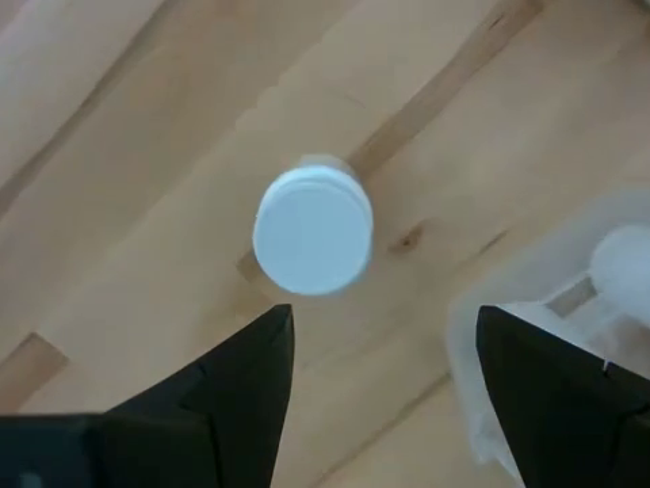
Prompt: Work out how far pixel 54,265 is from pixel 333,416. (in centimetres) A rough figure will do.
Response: The distance separating pixel 54,265 and pixel 333,416 is roughly 16 centimetres.

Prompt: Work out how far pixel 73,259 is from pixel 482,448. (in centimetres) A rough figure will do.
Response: The distance separating pixel 73,259 and pixel 482,448 is roughly 24 centimetres.

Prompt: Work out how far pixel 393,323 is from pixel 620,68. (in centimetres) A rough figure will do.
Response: The distance separating pixel 393,323 and pixel 620,68 is roughly 16 centimetres.

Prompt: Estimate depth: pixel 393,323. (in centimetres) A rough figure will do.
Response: In this image, the depth of pixel 393,323 is roughly 22 centimetres.

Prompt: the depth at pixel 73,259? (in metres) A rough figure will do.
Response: From the lens, pixel 73,259 is about 0.22 metres away.

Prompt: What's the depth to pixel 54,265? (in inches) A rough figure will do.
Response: Relative to the camera, pixel 54,265 sits at a depth of 9 inches.

